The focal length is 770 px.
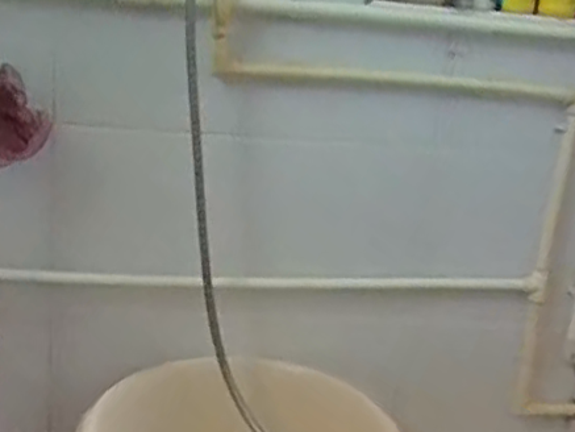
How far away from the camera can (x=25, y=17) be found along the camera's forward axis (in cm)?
104.2

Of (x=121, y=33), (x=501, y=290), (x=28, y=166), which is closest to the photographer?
(x=121, y=33)

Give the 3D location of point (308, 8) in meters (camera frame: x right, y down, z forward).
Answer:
(0.032, -0.312, 1.161)

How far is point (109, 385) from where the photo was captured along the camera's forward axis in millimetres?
1237

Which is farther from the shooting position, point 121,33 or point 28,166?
point 28,166

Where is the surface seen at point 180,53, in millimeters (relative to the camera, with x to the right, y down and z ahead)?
(-138, -211, 996)

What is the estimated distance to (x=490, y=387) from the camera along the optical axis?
136.6 cm

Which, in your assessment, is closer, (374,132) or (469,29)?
(469,29)

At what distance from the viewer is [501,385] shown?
136.2 centimetres

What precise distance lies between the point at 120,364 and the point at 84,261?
0.182m

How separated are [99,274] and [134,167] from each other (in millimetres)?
202

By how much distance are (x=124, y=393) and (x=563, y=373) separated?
29.57 inches

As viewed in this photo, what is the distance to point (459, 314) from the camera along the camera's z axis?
1.281m

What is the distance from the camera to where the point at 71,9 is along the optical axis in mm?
1028

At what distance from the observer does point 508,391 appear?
4.476ft

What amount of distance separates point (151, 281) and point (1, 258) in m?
0.243

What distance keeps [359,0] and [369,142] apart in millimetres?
344

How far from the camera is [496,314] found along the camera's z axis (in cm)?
129.2

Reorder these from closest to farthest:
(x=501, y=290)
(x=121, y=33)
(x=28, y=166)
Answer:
(x=121, y=33) → (x=28, y=166) → (x=501, y=290)

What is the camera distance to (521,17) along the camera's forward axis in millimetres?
1150

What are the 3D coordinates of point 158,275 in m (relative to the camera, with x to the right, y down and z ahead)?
(-0.196, 0.091, 1.165)

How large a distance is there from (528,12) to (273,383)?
0.675 meters

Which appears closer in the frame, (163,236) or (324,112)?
(163,236)
